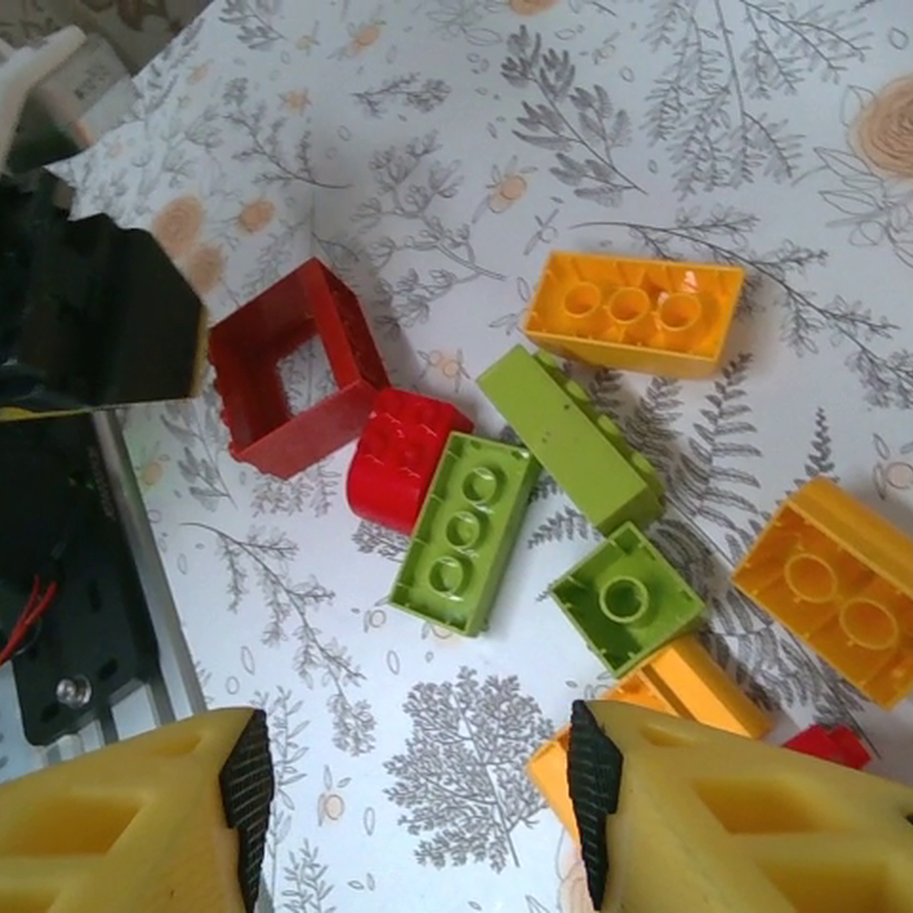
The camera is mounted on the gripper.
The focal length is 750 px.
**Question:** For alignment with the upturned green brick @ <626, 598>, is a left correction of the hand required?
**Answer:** No.

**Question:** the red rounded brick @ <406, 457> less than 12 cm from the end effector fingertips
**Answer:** No.

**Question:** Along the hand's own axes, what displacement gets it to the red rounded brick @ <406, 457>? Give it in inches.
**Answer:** left by 0.1; down by 1.5; forward by 6.5

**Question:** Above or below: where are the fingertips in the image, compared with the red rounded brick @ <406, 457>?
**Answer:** Below.

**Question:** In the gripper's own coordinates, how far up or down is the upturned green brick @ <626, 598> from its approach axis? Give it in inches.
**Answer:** down by 2.2

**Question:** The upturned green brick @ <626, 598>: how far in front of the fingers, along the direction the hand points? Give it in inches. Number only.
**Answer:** 4.2

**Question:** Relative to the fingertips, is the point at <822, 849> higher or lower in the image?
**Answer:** Lower.

